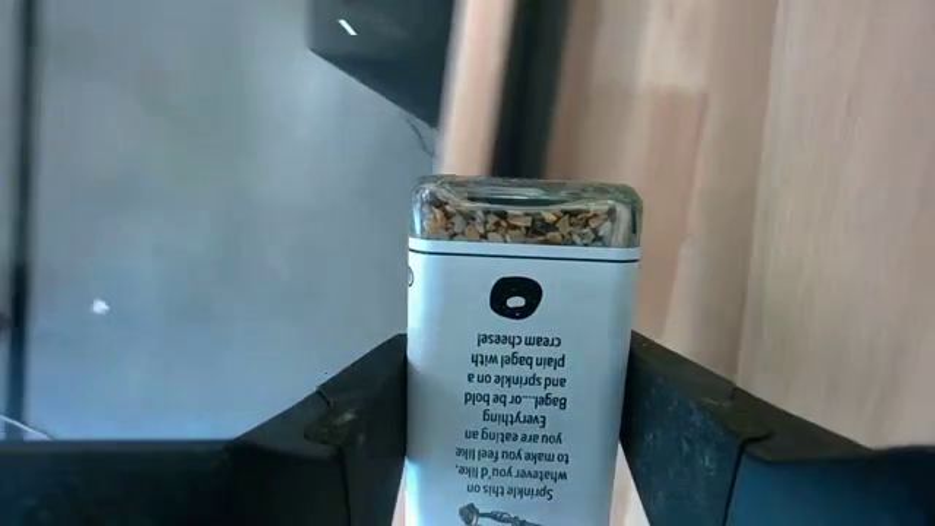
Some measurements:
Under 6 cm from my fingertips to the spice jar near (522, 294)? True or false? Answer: True.
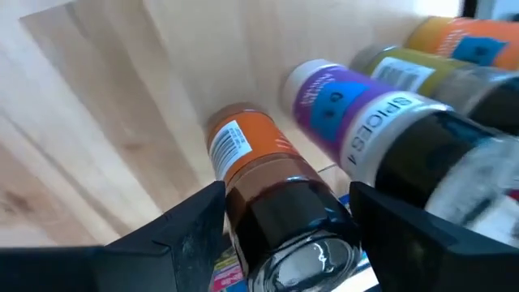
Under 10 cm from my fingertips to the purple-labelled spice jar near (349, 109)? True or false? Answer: True.
